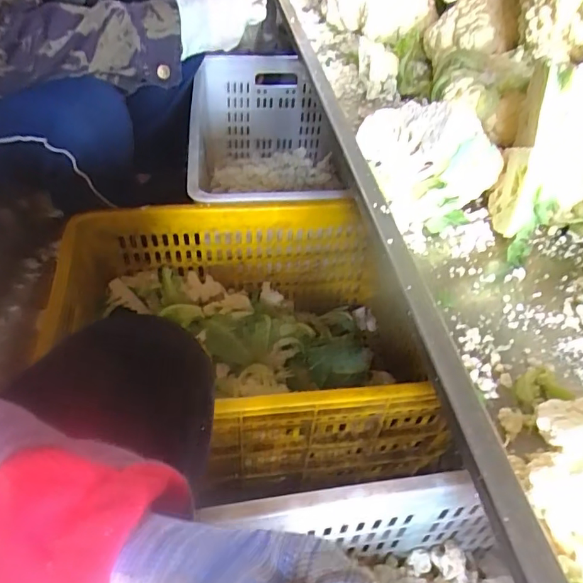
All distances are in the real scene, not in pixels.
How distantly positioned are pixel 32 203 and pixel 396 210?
2.854ft

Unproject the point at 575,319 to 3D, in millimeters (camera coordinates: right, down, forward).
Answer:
(246, 24, 431)

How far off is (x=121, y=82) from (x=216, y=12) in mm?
156

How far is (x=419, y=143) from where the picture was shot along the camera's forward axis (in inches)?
19.70

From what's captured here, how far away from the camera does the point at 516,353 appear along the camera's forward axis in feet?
1.321

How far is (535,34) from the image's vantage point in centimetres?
57.2

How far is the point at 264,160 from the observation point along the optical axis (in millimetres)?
1224

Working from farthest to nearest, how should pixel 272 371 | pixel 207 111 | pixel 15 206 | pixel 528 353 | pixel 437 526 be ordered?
pixel 207 111 → pixel 15 206 → pixel 272 371 → pixel 437 526 → pixel 528 353

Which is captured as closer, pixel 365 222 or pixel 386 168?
pixel 386 168

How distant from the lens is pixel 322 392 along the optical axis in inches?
20.50

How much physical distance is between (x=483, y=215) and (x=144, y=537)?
45.7 cm

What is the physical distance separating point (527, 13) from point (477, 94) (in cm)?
12.7

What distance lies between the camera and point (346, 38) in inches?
31.08

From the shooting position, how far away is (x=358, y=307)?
88.9 cm

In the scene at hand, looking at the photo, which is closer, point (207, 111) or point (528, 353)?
point (528, 353)

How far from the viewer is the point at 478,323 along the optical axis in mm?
422

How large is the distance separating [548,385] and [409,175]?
248 millimetres

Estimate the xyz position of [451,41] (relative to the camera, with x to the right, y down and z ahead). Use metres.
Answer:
(0.216, -0.338, 0.669)

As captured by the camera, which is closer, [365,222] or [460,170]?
[460,170]

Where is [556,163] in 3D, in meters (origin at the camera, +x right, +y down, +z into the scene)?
(0.240, -0.116, 0.450)

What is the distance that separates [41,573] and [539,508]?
0.259 meters

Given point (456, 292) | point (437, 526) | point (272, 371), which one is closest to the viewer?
point (456, 292)

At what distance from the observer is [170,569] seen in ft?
0.579
